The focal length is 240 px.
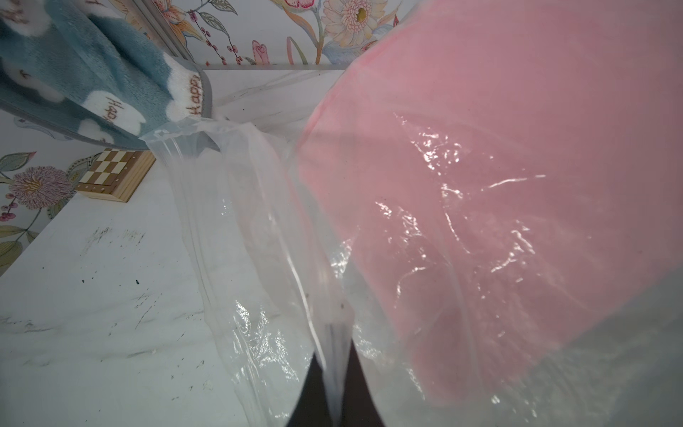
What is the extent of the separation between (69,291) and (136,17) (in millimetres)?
612

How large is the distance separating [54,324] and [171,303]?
0.204 meters

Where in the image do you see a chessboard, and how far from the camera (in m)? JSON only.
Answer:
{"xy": [114, 173], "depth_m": 0.462}

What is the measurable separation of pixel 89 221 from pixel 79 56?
391 millimetres

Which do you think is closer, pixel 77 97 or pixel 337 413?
pixel 337 413

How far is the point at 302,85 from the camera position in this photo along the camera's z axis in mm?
493

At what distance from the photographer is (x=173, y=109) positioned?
0.790 feet

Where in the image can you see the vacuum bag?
(237, 221)

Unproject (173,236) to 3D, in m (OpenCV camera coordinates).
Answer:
(-0.259, 0.048, 0.385)

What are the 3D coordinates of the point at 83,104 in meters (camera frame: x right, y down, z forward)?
(-0.227, -0.085, 0.216)

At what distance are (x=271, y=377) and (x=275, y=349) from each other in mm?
23

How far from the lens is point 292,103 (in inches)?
18.52

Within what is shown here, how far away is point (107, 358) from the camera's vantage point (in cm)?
31.1

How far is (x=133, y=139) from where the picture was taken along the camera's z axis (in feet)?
0.835

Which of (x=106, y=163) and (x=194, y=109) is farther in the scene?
(x=106, y=163)

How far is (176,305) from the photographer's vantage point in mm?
325

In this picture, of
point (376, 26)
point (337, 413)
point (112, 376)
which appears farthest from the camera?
point (376, 26)

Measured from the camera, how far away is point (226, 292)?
0.307m

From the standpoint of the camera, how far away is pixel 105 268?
390mm
